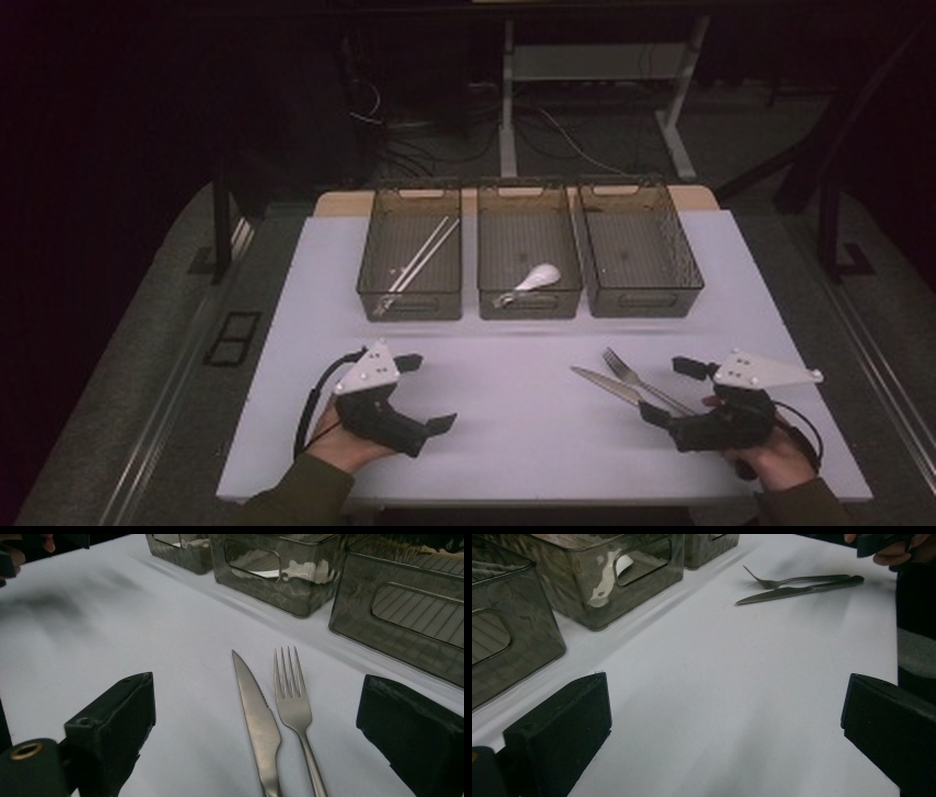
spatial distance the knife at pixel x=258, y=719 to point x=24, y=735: 7.2 in.
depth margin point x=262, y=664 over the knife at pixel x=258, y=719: 1.6 in.
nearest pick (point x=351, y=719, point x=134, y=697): Point x=134, y=697.
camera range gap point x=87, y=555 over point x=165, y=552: 3.1 in.
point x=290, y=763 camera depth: 5.9 in.
